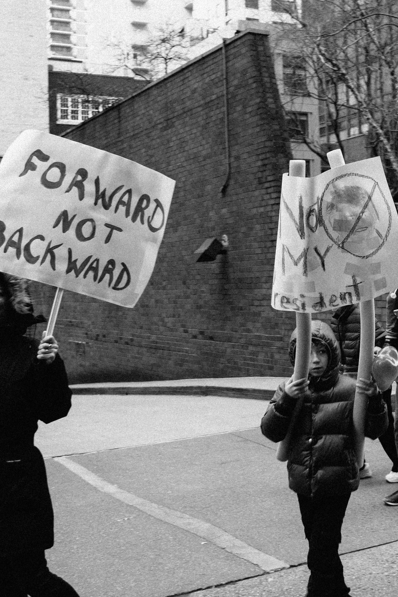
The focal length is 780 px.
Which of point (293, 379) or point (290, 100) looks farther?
point (290, 100)

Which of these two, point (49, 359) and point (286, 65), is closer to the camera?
point (49, 359)

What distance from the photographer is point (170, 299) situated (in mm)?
13461

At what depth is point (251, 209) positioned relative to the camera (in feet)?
37.2

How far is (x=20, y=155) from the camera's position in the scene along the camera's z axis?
323 cm

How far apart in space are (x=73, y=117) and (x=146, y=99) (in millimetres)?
27742

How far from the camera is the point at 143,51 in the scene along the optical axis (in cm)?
2666

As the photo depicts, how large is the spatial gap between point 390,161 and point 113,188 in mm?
13357

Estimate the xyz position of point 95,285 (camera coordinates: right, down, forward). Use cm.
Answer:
(-44, -6, 330)

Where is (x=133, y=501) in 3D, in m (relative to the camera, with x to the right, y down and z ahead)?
(-0.47, 1.47, 5.68)

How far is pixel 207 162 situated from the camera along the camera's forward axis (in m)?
12.4

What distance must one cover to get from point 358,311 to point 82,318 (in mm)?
11143

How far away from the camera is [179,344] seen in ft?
43.1

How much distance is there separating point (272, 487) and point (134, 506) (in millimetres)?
1072

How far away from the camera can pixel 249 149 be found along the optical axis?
11379 mm

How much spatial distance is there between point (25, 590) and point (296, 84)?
16.1 metres

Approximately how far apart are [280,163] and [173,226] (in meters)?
3.16

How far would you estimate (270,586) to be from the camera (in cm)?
410

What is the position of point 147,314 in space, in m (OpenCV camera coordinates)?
(-0.92, 0.29, 14.14)

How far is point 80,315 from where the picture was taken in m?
16.9

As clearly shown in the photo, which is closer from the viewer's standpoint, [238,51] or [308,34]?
[238,51]

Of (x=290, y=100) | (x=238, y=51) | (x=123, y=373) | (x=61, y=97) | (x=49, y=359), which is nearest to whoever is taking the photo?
(x=49, y=359)

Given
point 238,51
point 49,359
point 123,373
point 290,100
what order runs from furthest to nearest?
1. point 290,100
2. point 123,373
3. point 238,51
4. point 49,359
